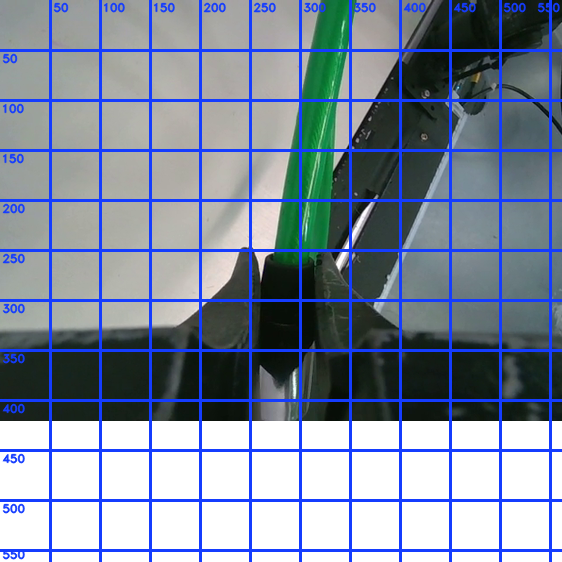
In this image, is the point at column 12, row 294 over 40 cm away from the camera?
no
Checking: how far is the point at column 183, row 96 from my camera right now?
Roughly 33.7 cm from the viewpoint.
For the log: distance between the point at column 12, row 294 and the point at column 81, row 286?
Somewhere around 4.3 cm.
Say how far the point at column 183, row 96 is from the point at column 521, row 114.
Roughly 52.1 cm.
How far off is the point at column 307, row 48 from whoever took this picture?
It's 40.1 cm away.
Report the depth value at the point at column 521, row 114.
57.2 cm from the camera.
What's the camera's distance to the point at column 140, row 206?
That's 31.5 cm.
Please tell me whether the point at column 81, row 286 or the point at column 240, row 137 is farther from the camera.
It's the point at column 240, row 137.
